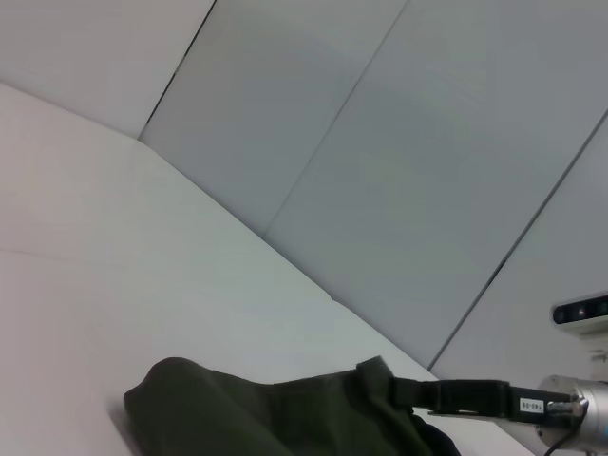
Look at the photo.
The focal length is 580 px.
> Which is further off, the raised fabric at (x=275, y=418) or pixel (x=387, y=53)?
pixel (x=387, y=53)
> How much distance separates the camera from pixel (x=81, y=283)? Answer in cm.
approx. 47.6 cm
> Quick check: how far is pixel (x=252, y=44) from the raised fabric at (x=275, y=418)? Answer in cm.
approx. 86.7 cm
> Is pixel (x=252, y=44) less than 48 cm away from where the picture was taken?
no
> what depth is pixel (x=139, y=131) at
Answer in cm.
approx. 122.5 cm
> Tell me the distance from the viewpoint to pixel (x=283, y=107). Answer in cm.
approx. 107.8 cm
